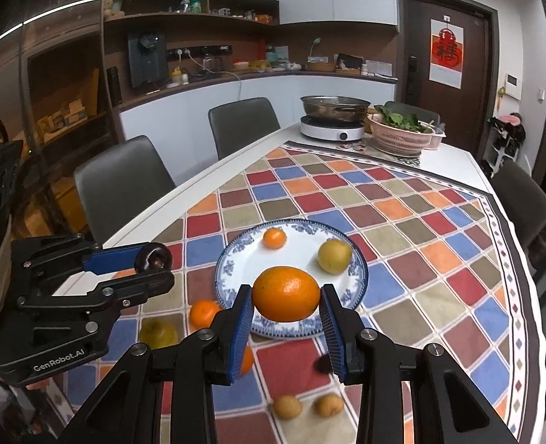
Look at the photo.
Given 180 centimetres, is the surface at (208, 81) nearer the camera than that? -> Yes.
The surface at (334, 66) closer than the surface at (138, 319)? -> No.
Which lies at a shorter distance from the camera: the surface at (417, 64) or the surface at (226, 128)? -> The surface at (226, 128).
